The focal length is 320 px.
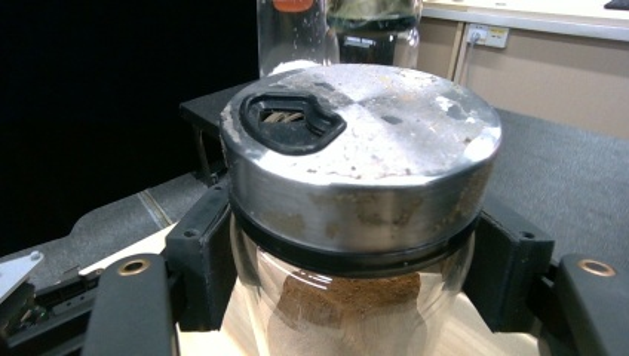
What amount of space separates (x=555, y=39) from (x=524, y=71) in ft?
0.522

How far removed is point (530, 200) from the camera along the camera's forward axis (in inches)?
7.42

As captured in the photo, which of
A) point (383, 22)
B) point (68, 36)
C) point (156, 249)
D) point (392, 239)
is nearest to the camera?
point (392, 239)

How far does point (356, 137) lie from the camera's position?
0.060m

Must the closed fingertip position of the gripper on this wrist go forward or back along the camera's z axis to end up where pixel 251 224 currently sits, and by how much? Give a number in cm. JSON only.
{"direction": "back", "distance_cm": 4.8}

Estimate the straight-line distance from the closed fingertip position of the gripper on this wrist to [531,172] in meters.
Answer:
0.167

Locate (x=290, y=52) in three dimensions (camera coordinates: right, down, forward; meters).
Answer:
(-0.018, -0.093, 0.240)

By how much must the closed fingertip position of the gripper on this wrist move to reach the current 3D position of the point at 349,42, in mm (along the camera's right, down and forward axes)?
(11, -84, 71)

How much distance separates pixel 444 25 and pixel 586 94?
0.668 metres

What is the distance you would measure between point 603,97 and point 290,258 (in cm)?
163.9

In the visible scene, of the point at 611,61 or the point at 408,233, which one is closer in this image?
the point at 408,233

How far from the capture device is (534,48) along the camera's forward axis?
132.9 cm

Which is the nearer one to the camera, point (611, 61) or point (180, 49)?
point (180, 49)

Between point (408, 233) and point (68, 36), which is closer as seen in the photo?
point (408, 233)

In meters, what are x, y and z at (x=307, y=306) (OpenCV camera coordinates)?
(-0.001, 0.026, 0.066)

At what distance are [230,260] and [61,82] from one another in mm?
859

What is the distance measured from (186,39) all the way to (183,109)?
64.3cm

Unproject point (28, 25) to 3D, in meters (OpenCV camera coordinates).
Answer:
(-0.561, -0.299, 0.632)

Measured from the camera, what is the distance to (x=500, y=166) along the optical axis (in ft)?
0.715

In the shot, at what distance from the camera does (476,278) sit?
8.0 cm

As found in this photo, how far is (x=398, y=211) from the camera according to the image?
0.053 m

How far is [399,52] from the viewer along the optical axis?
18.5 centimetres

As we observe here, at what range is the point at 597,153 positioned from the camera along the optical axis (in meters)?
0.226

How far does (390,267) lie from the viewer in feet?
0.194

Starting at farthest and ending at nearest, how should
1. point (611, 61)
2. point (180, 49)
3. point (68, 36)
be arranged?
point (611, 61), point (180, 49), point (68, 36)

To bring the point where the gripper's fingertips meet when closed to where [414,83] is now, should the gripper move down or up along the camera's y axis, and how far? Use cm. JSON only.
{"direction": "up", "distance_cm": 3.0}

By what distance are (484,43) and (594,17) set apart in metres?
0.375
